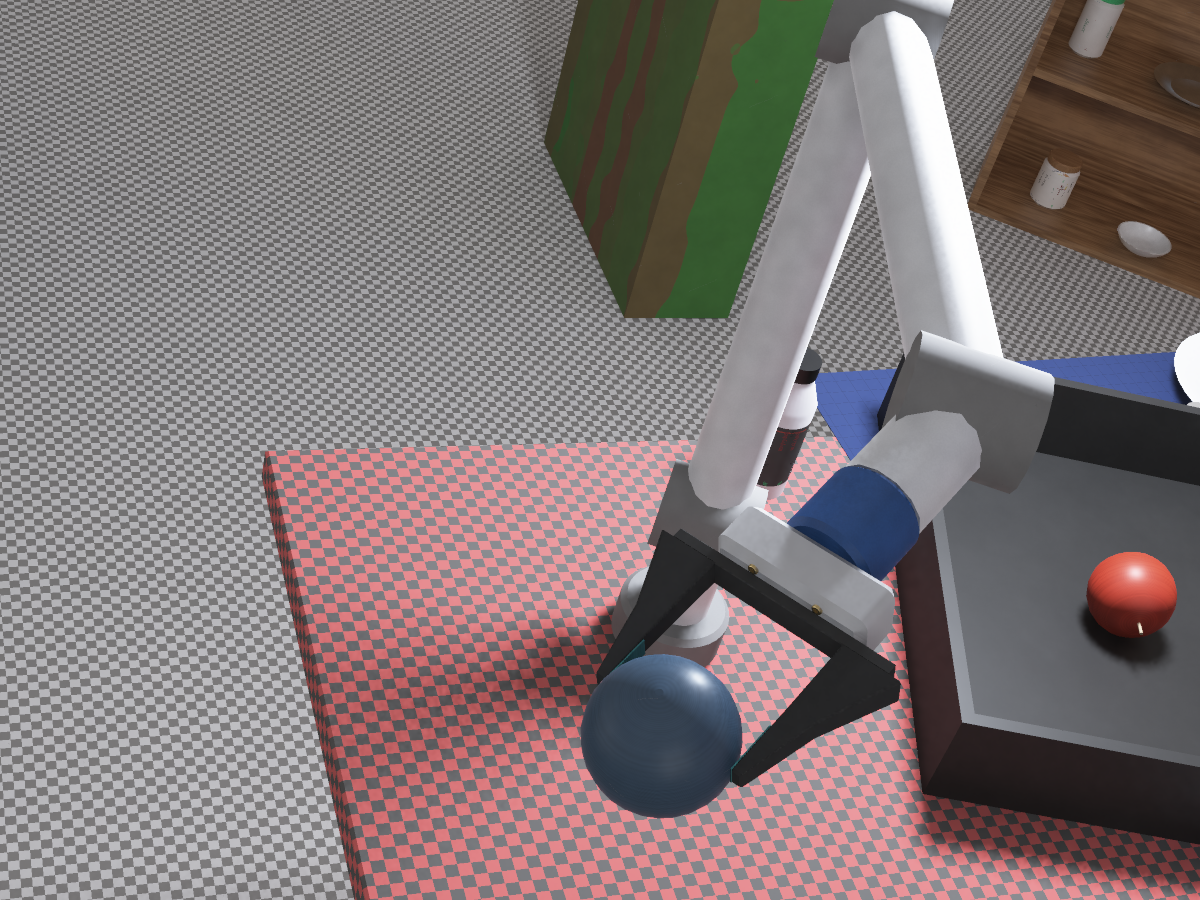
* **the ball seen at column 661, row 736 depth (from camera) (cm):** 71
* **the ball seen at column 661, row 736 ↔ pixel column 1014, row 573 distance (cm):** 74
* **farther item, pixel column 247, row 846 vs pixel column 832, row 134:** pixel column 247, row 846
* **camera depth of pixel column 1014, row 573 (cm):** 139
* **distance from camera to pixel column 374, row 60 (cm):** 325
